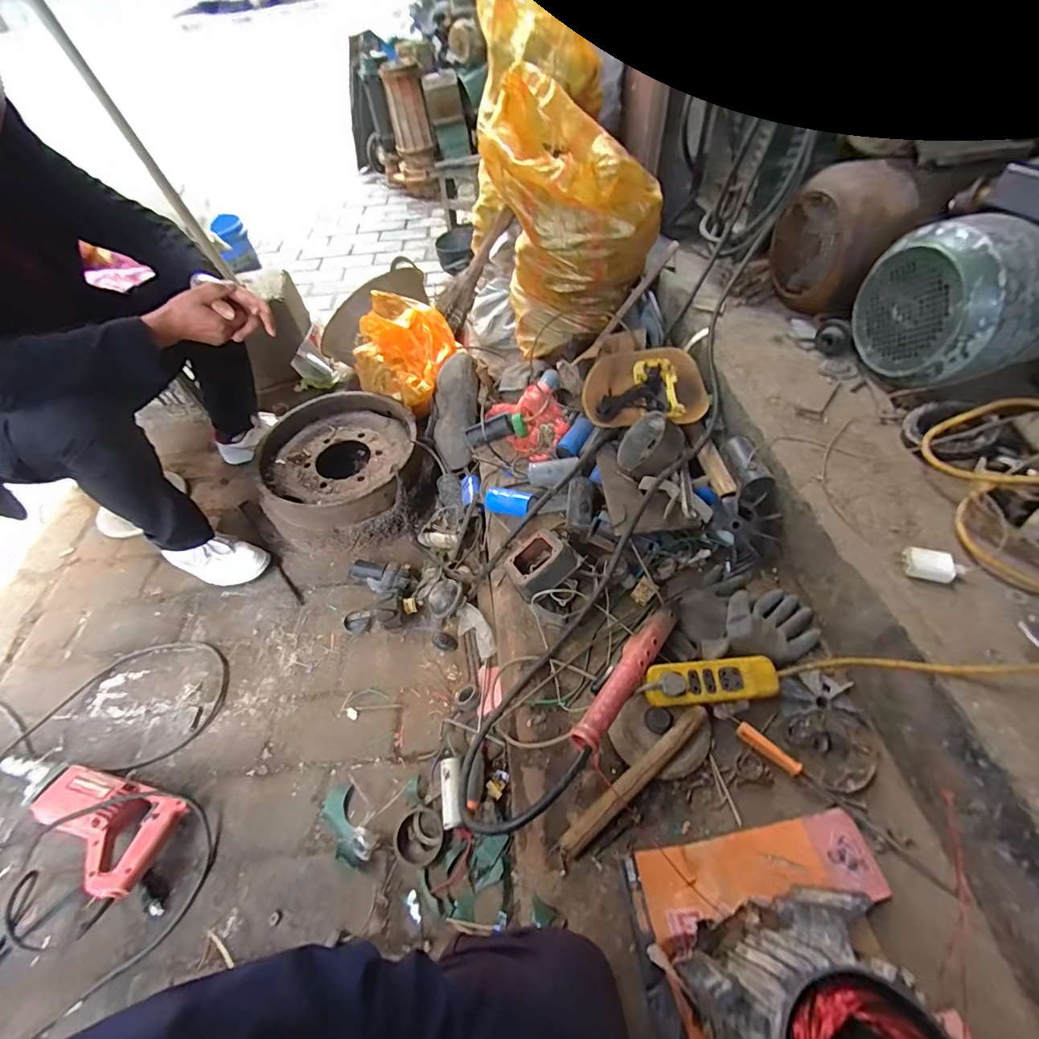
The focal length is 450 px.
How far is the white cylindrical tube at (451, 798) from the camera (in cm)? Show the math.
Edges: (449, 757), (450, 830)
True size: about 12.4 cm
Apparent size = sqrt((450 - 449)^2 + (830 - 757)^2) = 73 px
Depth = focal length * true size / apparent size = 450 * 12.4 / 73 = 76.4 cm
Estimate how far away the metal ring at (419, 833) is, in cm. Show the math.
Edges: (419, 805), (419, 868)
True size: about 10.2 cm
Apparent size = 868 - 805 = 63 px
Depth = focal length * true size / apparent size = 450 * 10.2 / 63 = 72.9 cm
